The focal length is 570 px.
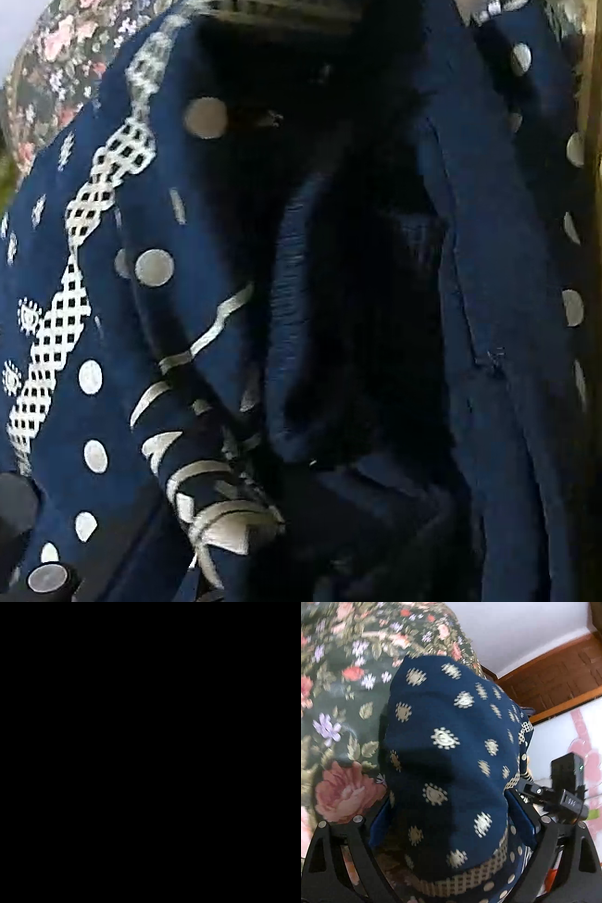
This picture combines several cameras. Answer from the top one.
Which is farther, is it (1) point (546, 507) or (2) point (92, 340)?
(2) point (92, 340)

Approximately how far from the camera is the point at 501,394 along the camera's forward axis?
89 mm

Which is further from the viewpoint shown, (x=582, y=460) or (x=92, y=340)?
(x=92, y=340)

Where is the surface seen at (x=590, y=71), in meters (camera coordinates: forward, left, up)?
(0.123, -0.071, 0.060)

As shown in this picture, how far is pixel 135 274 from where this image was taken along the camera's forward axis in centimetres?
10.0

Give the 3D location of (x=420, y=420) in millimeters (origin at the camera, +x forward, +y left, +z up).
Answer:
(97, -21, -21)

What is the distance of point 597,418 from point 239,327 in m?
0.075

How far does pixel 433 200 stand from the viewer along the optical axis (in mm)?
103

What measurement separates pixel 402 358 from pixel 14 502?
0.120 meters

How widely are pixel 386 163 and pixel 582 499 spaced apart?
0.072 m

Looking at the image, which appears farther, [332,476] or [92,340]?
[92,340]

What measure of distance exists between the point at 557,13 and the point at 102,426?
159mm

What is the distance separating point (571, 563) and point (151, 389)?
7.7cm

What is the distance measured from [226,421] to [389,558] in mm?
35

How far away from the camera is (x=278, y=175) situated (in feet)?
0.333

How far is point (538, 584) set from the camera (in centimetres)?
7.8

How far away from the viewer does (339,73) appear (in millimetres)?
114

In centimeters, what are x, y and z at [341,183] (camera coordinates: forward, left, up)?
(10.1, -0.7, 2.1)

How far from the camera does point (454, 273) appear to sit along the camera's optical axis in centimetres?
9.8

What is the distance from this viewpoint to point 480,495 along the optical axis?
3.37 inches

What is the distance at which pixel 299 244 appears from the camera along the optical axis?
0.094 meters
